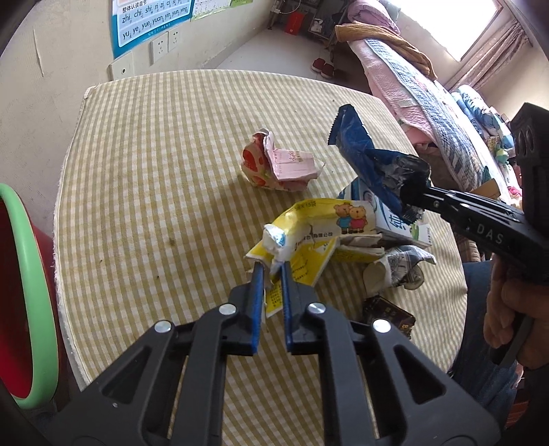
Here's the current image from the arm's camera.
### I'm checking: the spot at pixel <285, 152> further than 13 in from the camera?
no

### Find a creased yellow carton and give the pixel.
<309, 237>

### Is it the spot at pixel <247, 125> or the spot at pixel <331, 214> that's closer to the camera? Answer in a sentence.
Of the spot at pixel <247, 125> and the spot at pixel <331, 214>, nearest the camera position is the spot at pixel <331, 214>.

